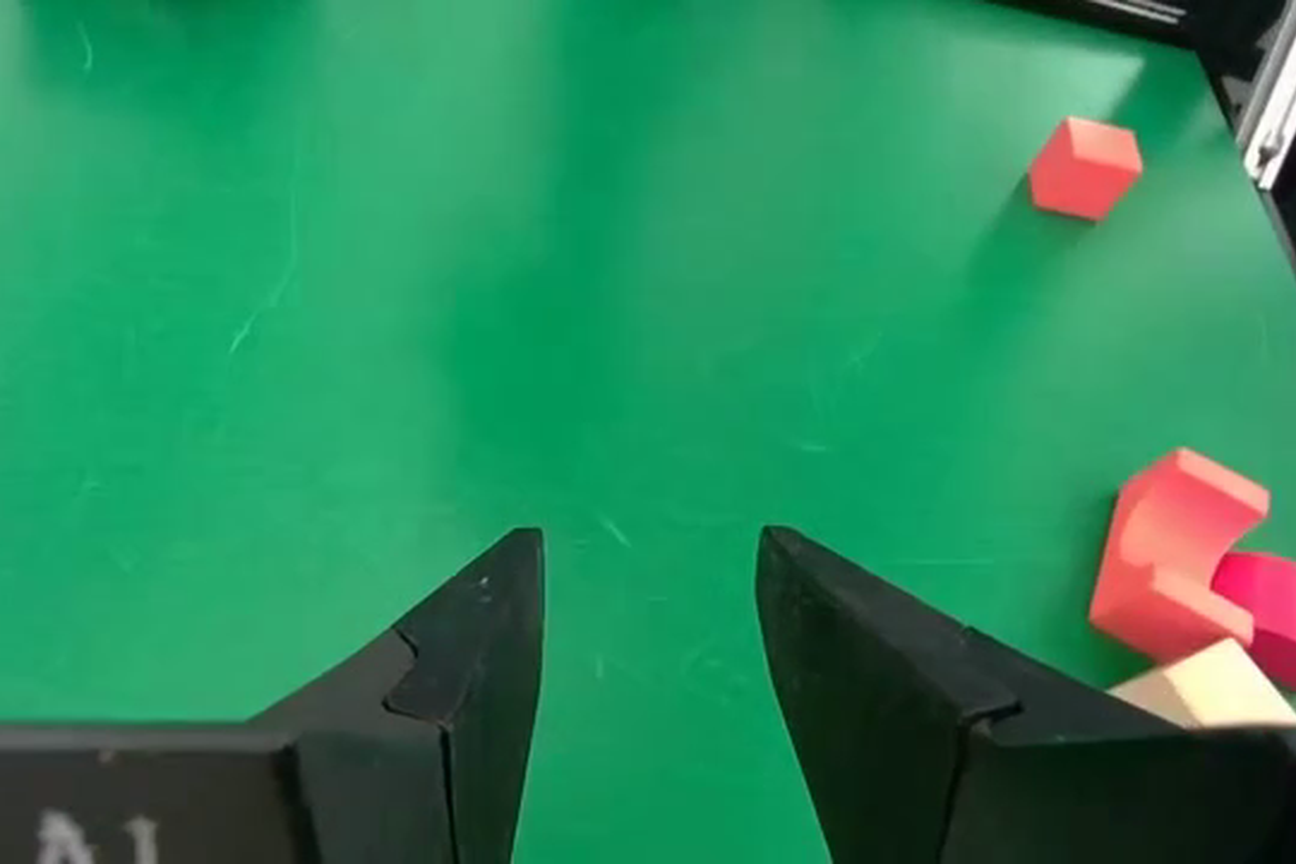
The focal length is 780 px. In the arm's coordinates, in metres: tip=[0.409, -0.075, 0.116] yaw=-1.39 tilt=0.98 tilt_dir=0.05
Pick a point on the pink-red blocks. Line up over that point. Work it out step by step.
Pink-red blocks: pixel (1174, 553)
Going straight down, the gripper lands at: (538, 763)
Offset right in the picture ≈ 0.200 m
Offset up in the picture ≈ 0.066 m
Picture right, in the arm's axes = (cos(yaw), sin(yaw)) = (cos(-1.39), sin(-1.39)) = (0.180, -0.984)
Picture up, in the arm's axes = (-sin(yaw), cos(yaw)) = (0.984, 0.180)
Move = offset right · picture right + offset up · picture up = 0.200 · (0.180, -0.984) + 0.066 · (0.984, 0.180) = (0.101, -0.185) m
Target = tip + move = (0.409, -0.075) + (0.101, -0.185) = (0.510, -0.260) m
Length of the move = √(0.101² + (-0.185)²) = 0.211 m
Already lined up (within 0.02 m)? 0.211 ≥ 0.02, so no
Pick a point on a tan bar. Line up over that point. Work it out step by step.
Tan bar: pixel (1208, 692)
Going straight down, the gripper lands at: (538, 763)
Offset right in the picture ≈ 0.176 m
Offset up in the picture ≈ 0.017 m
Picture right, in the arm's axes = (cos(yaw), sin(yaw)) = (cos(-1.39), sin(-1.39)) = (0.180, -0.984)
Picture up, in the arm's axes = (-sin(yaw), cos(yaw)) = (0.984, 0.180)
Move = offset right · picture right + offset up · picture up = 0.176 · (0.180, -0.984) + 0.017 · (0.984, 0.180) = (0.048, -0.170) m
Target = tip + move = (0.409, -0.075) + (0.048, -0.170) = (0.457, -0.245) m
Length of the move = √(0.048² + (-0.170)²) = 0.177 m
Already lined up (within 0.02 m)? 0.177 ≥ 0.02, so no
